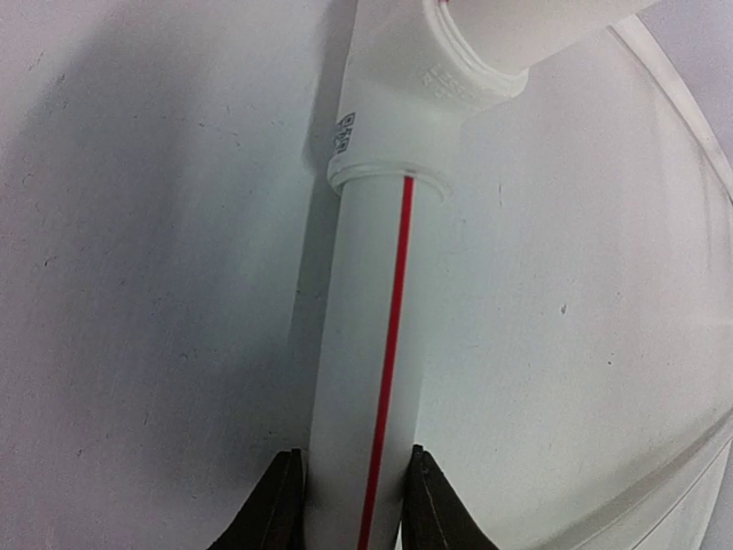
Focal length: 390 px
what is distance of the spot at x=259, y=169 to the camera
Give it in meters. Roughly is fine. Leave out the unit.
0.10
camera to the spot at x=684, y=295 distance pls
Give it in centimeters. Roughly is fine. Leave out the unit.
26
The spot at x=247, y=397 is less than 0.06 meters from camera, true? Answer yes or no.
No
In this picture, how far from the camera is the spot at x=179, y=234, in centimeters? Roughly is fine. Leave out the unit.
9
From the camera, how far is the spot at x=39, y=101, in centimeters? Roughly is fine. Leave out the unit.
7
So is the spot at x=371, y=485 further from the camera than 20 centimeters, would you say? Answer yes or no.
No
